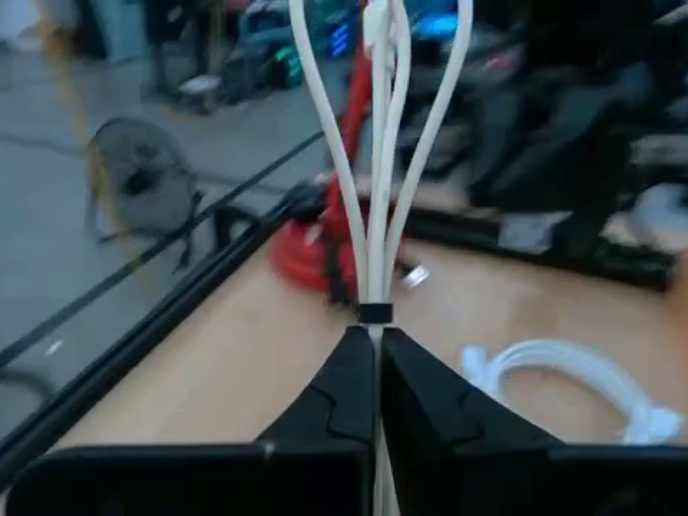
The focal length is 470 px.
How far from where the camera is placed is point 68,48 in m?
5.18

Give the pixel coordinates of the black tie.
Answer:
(376, 314)

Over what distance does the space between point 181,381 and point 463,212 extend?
0.43 meters

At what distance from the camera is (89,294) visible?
6.090ft

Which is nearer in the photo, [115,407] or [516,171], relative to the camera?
[516,171]

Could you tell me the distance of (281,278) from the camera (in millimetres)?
519

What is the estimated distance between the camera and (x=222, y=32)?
173.68 inches

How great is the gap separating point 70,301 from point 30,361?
0.33 m

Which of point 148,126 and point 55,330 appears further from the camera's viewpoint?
point 148,126

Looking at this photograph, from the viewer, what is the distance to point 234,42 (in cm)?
451.3

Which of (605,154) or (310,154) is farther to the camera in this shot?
(310,154)

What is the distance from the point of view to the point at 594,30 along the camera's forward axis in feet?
0.74

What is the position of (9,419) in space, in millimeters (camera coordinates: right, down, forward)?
(-998, 481, 1332)

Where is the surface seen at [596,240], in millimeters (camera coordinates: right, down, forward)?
(304, -21, 566)

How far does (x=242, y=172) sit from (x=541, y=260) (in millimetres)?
2730

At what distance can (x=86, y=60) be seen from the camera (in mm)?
5278

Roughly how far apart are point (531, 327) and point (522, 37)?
30.7 cm

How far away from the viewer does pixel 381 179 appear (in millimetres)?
109
